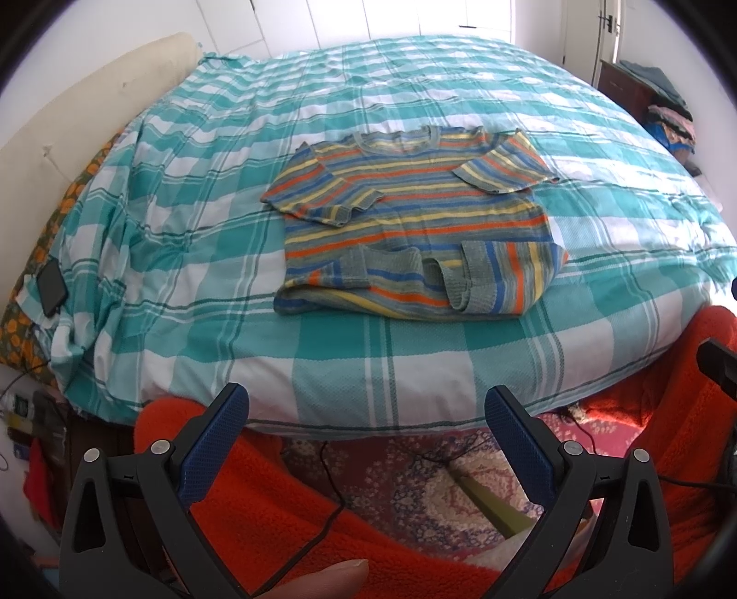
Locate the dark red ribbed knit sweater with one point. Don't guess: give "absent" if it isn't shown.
absent
What's the depth of the sweater seen at (415,231) in this frame? Don't guess: give "absent" if it isn't shown.
13.4 in
Estimate depth: point (398,368).
10.0 in
Which one is more in the foreground, point (322,85) or point (581,311)?
Point (581,311)
